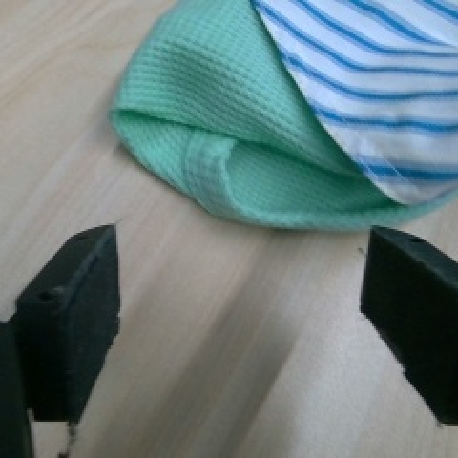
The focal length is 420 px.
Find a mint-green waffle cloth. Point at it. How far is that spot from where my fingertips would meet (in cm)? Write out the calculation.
Where the fingertips would meet: at (241, 256), depth ≈ 11.4 cm
Mint-green waffle cloth: at (216, 123), depth ≈ 13.1 cm
Ahead = object depth - fingertip depth = 13.1 - 11.4 = 1.7 cm
Right of the fingertips ≈ -0.6 cm
Down from the fingertips ≈ -4.1 cm
Straight-line distance = √(ahead² + right² + down²) = √(1.7² + (-0.6)² + (-4.1)²) = 4.5 cm
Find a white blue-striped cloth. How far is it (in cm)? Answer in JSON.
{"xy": [418, 71], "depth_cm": 13.4}
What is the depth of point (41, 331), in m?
0.07
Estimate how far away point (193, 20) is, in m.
0.13
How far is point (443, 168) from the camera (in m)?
0.12
